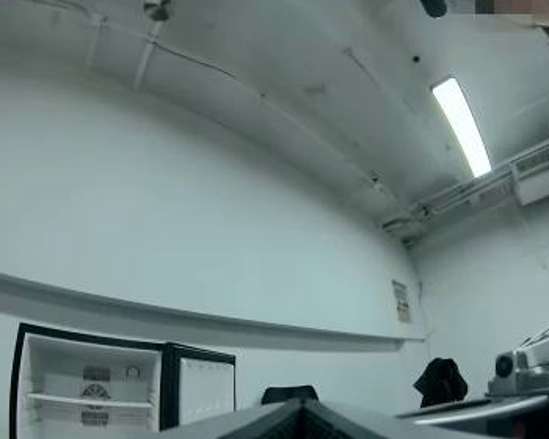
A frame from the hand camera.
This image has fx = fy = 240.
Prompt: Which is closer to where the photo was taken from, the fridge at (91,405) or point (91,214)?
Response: fridge at (91,405)

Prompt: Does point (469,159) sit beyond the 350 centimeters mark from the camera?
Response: No

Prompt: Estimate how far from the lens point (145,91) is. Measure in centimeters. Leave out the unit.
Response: 173.5

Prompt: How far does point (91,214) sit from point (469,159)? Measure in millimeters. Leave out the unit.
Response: 2844

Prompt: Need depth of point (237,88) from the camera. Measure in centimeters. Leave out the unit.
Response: 185.0

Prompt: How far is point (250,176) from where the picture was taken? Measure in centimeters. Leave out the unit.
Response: 195.2

